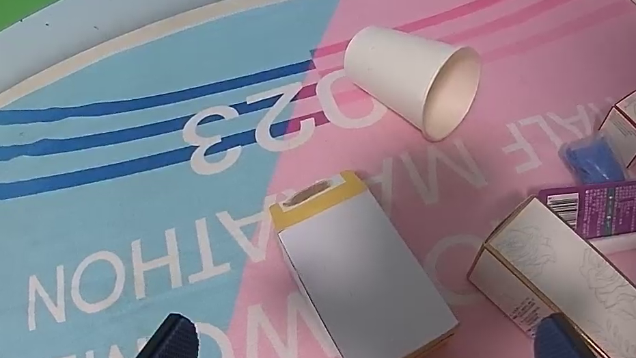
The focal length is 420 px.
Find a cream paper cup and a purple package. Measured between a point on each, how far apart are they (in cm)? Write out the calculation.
Cream paper cup: pixel (427, 82), depth ≈ 25.9 cm
Purple package: pixel (598, 209), depth ≈ 25.8 cm
Offset across the image ≈ 14.5 cm
Depth offset = 25.9 − 25.8 = 0.1 cm
Straight-line distance = √(offset across the image² + depth offset²) = √(14.5² + 0.1²) = 14.5 cm
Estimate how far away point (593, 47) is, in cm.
38.4
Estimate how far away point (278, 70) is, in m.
0.355
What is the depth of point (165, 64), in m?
0.367
